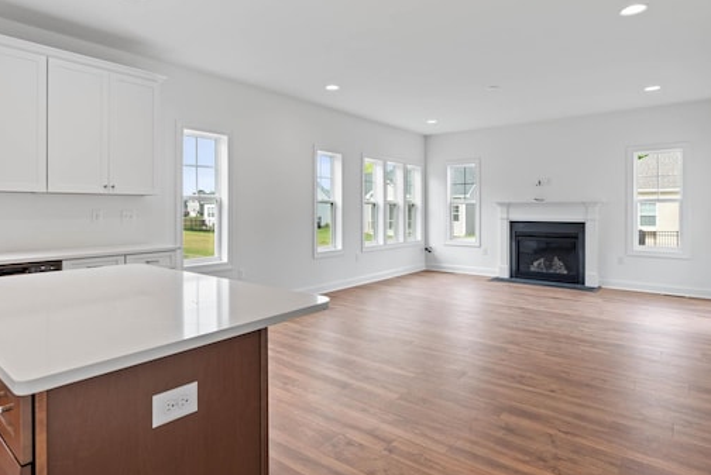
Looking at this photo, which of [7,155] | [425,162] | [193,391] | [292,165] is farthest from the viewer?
[425,162]

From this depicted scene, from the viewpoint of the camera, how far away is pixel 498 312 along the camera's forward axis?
555cm

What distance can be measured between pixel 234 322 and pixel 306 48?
3388 mm

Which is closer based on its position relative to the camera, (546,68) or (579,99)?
(546,68)

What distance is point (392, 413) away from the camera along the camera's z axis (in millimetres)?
2817

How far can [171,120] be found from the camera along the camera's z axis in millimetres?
4464

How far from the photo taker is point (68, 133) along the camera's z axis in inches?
136

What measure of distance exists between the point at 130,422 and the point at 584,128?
7797 millimetres

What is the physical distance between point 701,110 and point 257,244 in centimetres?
635

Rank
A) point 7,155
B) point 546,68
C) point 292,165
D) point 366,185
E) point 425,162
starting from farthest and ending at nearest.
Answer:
point 425,162 → point 366,185 → point 292,165 → point 546,68 → point 7,155

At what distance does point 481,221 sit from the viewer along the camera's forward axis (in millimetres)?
8416

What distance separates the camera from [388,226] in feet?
26.9

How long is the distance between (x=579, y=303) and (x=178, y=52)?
5655mm

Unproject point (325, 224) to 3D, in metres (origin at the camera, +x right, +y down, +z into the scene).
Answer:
(-0.47, -0.20, 6.78)

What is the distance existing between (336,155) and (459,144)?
294cm

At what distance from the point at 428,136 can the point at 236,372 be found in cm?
811

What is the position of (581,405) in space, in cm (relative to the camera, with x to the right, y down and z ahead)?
(143, 106, 299)

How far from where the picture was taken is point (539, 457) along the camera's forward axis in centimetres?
237

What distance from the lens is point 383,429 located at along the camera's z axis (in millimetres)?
2624

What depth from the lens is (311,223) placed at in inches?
247

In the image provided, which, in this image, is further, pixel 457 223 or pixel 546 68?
pixel 457 223

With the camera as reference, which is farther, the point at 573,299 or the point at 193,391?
the point at 573,299

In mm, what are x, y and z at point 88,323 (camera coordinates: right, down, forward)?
(-805, 257, 1322)
